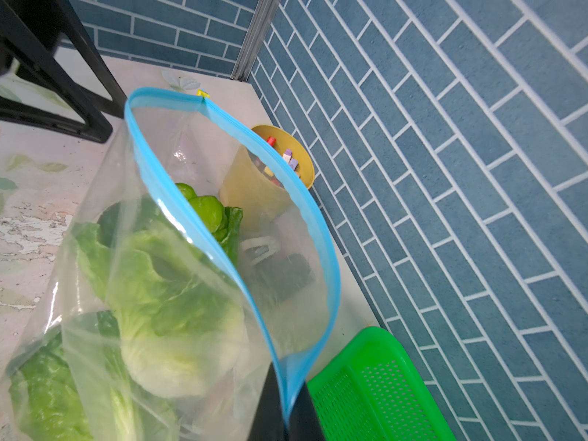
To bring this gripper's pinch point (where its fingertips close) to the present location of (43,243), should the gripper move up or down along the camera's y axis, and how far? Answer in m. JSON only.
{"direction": "up", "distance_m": 0.028}

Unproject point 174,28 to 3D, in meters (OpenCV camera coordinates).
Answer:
(-0.270, -0.401, 0.550)

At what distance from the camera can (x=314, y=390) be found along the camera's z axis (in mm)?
342

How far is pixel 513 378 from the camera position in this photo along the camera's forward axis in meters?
0.40

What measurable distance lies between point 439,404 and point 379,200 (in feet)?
1.25

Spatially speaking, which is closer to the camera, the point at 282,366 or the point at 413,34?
the point at 282,366

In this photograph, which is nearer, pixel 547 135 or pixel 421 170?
pixel 547 135

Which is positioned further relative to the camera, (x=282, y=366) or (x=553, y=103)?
(x=553, y=103)

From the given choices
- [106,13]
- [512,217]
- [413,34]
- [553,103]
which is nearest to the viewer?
[553,103]

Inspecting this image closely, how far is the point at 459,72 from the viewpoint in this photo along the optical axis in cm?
40.0

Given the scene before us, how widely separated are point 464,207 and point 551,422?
1.017ft

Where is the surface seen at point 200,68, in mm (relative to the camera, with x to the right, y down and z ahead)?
(-251, -374, 655)

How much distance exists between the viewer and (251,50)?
66.9cm

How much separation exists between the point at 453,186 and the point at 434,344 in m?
0.28

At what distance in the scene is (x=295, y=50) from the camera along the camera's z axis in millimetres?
607

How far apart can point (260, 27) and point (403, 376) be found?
29.99 inches

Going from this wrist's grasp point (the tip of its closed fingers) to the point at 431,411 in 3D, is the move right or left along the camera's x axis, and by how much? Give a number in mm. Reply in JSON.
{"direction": "right", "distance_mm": 207}

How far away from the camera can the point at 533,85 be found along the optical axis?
0.35 meters

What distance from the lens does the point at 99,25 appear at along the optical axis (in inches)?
18.87

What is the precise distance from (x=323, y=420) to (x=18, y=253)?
457 millimetres

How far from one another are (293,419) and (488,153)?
1.499 feet

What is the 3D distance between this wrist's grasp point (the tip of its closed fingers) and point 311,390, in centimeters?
29.6

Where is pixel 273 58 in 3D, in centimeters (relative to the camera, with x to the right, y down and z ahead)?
(-5.5, -39.1, 65.7)

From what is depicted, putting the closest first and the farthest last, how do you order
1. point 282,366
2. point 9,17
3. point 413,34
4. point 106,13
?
1. point 282,366
2. point 9,17
3. point 413,34
4. point 106,13

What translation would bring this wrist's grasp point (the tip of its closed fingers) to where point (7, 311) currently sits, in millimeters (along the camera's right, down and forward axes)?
(-299, 36, 146)

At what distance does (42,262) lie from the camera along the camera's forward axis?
274 millimetres

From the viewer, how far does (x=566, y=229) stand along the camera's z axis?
34.4 cm
